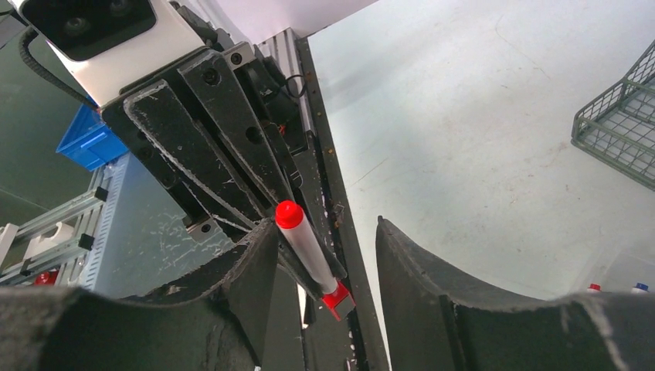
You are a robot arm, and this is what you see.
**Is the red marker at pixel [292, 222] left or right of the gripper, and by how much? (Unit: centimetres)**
It's 1 cm to the left.

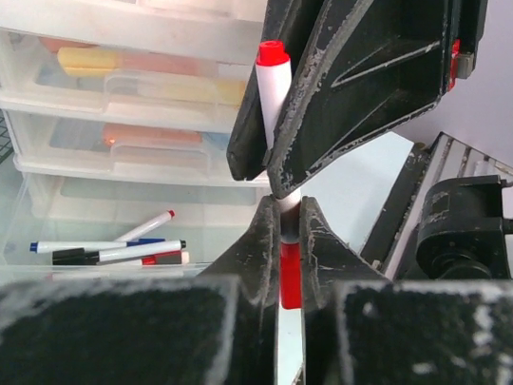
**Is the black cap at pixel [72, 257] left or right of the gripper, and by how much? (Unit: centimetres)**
It's 18 cm to the left.

